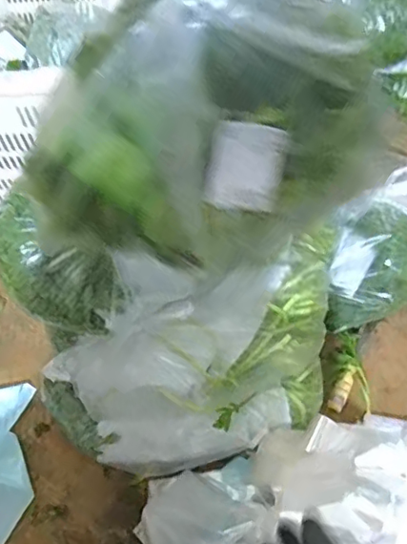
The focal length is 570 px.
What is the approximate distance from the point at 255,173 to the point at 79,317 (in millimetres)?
300

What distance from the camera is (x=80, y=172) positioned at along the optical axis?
47.9 cm

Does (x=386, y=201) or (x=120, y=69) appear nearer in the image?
(x=120, y=69)

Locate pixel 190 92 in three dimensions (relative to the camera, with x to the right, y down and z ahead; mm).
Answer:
(-10, -130, 416)

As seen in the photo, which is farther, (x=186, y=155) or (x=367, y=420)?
(x=367, y=420)

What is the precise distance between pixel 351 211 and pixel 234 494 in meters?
0.446

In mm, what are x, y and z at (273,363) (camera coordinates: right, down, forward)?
(88, 115, 720)

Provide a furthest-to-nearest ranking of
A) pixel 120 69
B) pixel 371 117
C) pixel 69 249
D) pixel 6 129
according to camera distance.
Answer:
pixel 371 117
pixel 6 129
pixel 69 249
pixel 120 69

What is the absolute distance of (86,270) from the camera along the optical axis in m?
0.645

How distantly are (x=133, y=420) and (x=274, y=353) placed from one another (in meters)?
0.205

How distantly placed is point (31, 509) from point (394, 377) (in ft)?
1.884

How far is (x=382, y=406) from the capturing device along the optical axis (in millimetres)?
865

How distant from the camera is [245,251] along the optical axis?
1.680ft

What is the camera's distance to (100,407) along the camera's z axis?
2.440ft

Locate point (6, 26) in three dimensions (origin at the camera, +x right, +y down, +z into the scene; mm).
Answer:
(-379, -471, 1102)

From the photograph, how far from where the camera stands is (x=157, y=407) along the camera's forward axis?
0.738 m

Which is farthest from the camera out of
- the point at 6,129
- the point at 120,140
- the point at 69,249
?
the point at 6,129

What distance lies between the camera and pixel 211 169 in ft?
1.473

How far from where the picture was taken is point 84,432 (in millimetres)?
751

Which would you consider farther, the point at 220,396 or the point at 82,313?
the point at 220,396

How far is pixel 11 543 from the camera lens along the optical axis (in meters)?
0.765

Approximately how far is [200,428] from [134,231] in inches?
13.11

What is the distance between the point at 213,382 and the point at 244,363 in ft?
0.172
